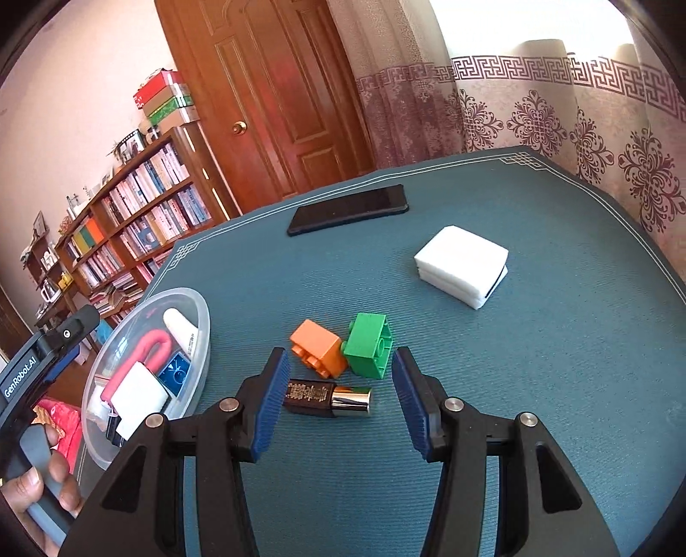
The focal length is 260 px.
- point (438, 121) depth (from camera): 55.9 cm
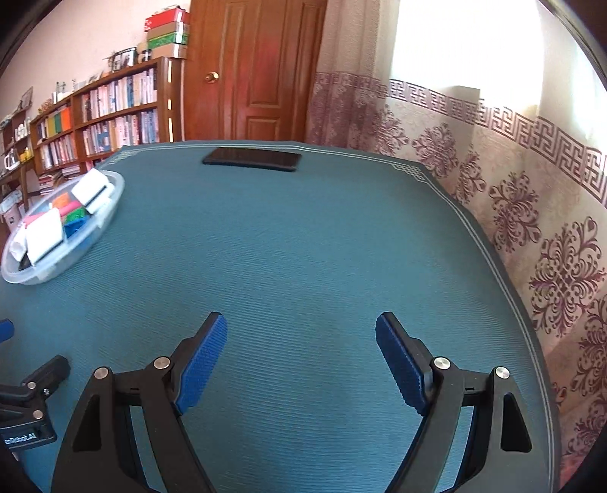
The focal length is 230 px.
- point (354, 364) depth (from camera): 13.3 cm
